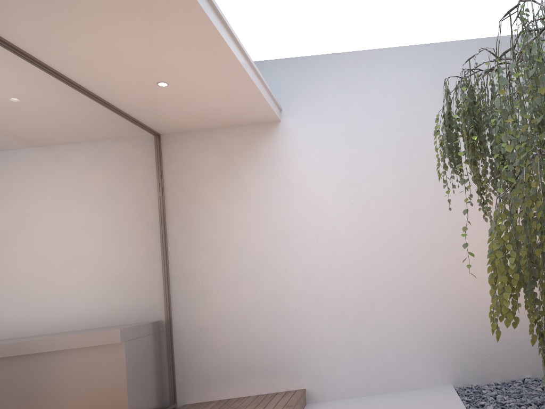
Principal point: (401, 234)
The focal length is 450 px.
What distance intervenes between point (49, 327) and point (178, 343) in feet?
4.86

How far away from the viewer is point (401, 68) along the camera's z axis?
4255mm

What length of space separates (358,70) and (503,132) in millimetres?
2542

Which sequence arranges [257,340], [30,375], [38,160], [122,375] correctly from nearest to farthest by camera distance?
[30,375] < [38,160] < [122,375] < [257,340]

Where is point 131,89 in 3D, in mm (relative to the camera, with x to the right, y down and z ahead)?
(-1933, -1039, 3208)

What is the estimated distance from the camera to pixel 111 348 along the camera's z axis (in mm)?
3120

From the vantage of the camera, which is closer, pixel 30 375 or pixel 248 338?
pixel 30 375

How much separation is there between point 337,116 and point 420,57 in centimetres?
97

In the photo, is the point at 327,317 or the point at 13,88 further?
the point at 327,317

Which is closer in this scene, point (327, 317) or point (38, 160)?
point (38, 160)

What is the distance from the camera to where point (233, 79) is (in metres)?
3.24

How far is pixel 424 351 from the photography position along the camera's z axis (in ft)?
13.3

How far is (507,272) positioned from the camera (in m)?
1.36

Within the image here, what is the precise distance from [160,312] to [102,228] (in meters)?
0.99

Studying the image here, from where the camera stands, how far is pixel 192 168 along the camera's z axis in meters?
4.12

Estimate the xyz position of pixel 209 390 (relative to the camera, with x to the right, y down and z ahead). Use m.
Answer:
(-1.65, 1.38, 3.97)

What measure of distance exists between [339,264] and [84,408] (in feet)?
6.82

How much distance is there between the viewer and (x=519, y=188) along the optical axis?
5.05 feet

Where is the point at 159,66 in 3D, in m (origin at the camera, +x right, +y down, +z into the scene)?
(-1.59, -1.10, 2.94)

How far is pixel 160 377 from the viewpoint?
3.73 m

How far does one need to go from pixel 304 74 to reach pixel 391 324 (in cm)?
249

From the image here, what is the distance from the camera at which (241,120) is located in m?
4.05

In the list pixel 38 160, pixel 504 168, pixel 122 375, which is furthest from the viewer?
pixel 122 375
